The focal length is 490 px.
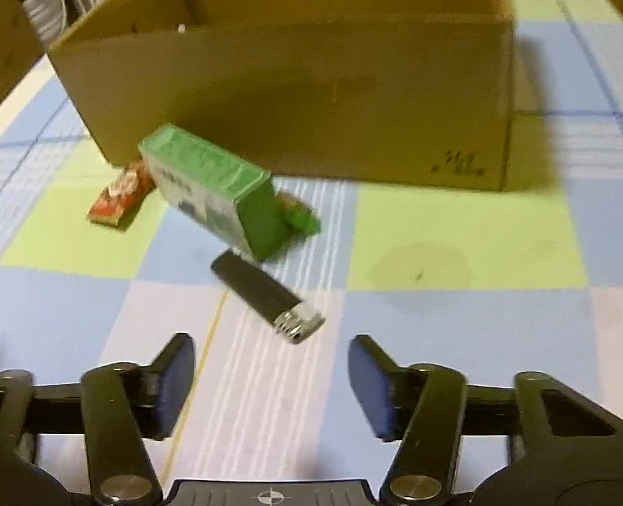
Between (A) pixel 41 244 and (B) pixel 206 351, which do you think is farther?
(A) pixel 41 244

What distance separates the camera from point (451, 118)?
288 millimetres

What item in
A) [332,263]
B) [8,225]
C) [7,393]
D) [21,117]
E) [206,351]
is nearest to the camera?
[7,393]

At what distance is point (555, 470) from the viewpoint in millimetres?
60

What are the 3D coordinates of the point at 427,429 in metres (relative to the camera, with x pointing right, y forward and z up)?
(0.019, 0.075, -0.029)

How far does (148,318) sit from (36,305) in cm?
10.1

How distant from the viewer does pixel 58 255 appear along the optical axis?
0.361 metres

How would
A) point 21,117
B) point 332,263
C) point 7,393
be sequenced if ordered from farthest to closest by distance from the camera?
1. point 21,117
2. point 332,263
3. point 7,393

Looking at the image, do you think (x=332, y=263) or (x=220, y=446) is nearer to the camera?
(x=220, y=446)

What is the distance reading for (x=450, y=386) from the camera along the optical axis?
88mm

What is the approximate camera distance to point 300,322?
0.283 metres

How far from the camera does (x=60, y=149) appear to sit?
18.37 inches

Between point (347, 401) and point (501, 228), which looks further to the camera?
point (501, 228)

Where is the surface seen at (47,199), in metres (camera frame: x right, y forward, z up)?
(-0.246, 0.413, 0.048)

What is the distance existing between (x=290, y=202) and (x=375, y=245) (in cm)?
6.3

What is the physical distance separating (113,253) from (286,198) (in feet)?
0.458

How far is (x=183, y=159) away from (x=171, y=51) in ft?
0.242

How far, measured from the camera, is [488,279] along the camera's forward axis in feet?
0.936

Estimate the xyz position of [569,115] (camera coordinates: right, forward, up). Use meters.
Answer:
(0.220, 0.365, 0.112)

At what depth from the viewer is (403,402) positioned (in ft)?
0.311

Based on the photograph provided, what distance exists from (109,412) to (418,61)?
0.248 m

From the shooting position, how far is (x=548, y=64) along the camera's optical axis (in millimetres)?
414

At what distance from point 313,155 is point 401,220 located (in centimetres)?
7.8
